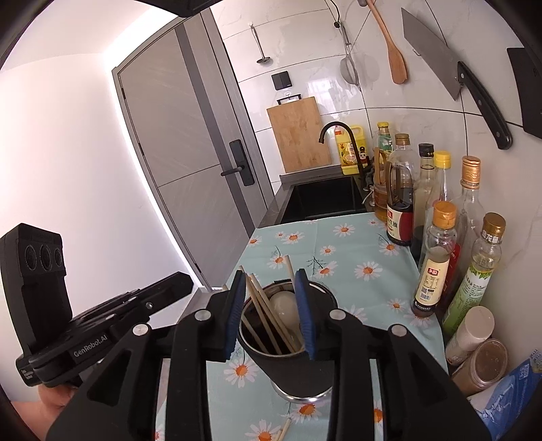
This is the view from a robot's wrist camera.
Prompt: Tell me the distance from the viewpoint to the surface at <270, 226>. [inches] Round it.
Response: 29 in

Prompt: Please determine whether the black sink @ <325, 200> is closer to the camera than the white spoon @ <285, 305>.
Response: no

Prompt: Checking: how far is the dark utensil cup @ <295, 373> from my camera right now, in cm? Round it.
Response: 17 cm

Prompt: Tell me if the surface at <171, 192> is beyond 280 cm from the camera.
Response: no

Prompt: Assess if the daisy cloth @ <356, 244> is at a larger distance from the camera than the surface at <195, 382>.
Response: yes

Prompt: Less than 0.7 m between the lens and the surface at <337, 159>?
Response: no

